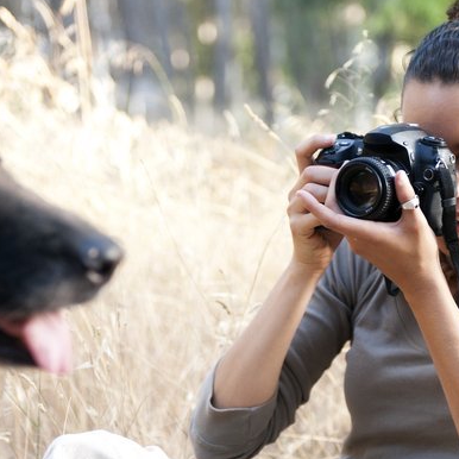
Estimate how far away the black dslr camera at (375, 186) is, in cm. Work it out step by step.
Opposite edges: (314, 161), (454, 161)
Real size ≈ 28.3 cm
Apparent size = 454 - 314 = 140 px
Focal length ≈ 1060 px
Distance from the camera = focal length · real size / apparent size = 1060 · 28.3 / 140 = 214.3 cm
